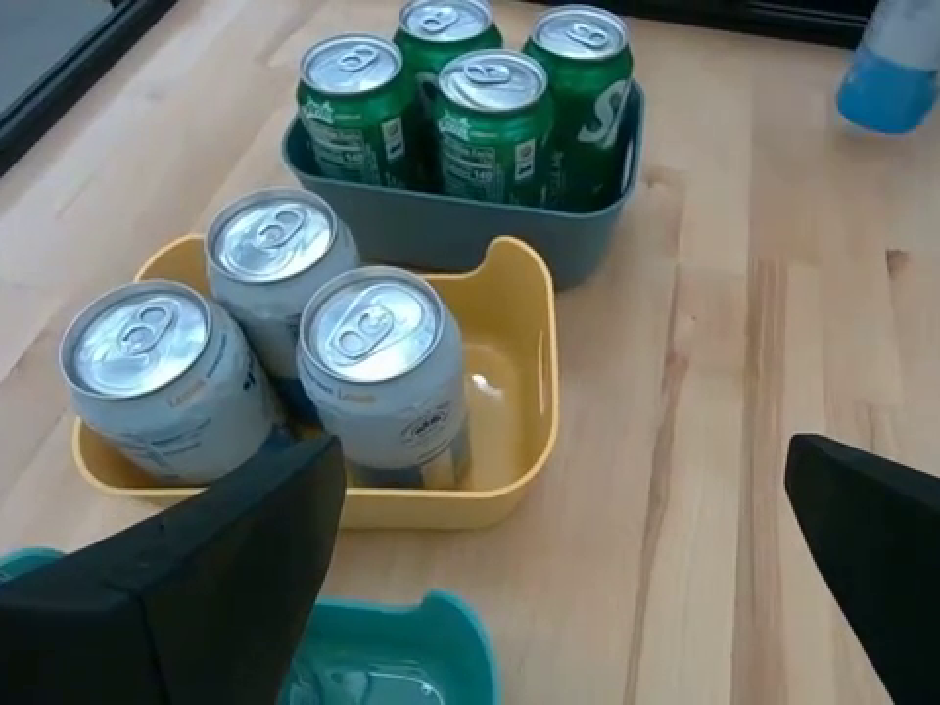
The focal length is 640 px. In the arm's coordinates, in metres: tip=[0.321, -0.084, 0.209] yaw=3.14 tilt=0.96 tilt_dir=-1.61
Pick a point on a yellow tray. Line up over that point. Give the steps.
Yellow tray: pixel (498, 296)
Spot straight below the gripper: (514, 675)
Gap right in the picture: about -0.011 m
Gap up in the picture: about 0.181 m
Picture right, in the arm's axes = (cos(yaw), sin(yaw)) = (cos(3.14), sin(3.14)) = (-1.000, 0.002)
Picture up, in the arm's axes = (-sin(yaw), cos(yaw)) = (-0.002, -1.000)
Move = gap right * picture right + gap up * picture up = -0.011 * (-1.000, 0.002) + 0.181 * (-0.002, -1.000) = (0.011, -0.181) m
Target = tip + move = (0.321, -0.084) + (0.011, -0.181) = (0.332, -0.265) m
Distance to move = sqrt(0.011^2 + (-0.181)^2) = 0.181 m
Lined up to begin with (within 0.02 m)? 0.181 >= 0.02, so no
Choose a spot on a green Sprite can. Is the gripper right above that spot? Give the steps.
Green Sprite can: pixel (494, 106)
Spot straight below the gripper: (514, 675)
Gap right in the picture: about -0.016 m
Gap up in the picture: about 0.237 m
Picture right, in the arm's axes = (cos(yaw), sin(yaw)) = (cos(3.14), sin(3.14)) = (-1.000, 0.002)
Picture up, in the arm's axes = (-sin(yaw), cos(yaw)) = (-0.002, -1.000)
Move = gap right * picture right + gap up * picture up = -0.016 * (-1.000, 0.002) + 0.237 * (-0.002, -1.000) = (0.016, -0.237) m
Target = tip + move = (0.321, -0.084) + (0.016, -0.237) = (0.337, -0.321) m
Distance to move = sqrt(0.016^2 + (-0.237)^2) = 0.238 m
Lined up (within 0.02 m)? 0.238 >= 0.02, so no
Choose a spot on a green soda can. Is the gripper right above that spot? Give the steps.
Green soda can: pixel (355, 91)
Spot straight below the gripper: (514, 675)
Gap right in the picture: about -0.087 m
Gap up in the picture: about 0.249 m
Picture right, in the arm's axes = (cos(yaw), sin(yaw)) = (cos(3.14), sin(3.14)) = (-1.000, 0.002)
Picture up, in the arm's axes = (-sin(yaw), cos(yaw)) = (-0.002, -1.000)
Move = gap right * picture right + gap up * picture up = -0.087 * (-1.000, 0.002) + 0.249 * (-0.002, -1.000) = (0.087, -0.249) m
Target = tip + move = (0.321, -0.084) + (0.087, -0.249) = (0.408, -0.333) m
Distance to move = sqrt(0.087^2 + (-0.249)^2) = 0.264 m
Lined up (within 0.02 m)? 0.264 >= 0.02, so no
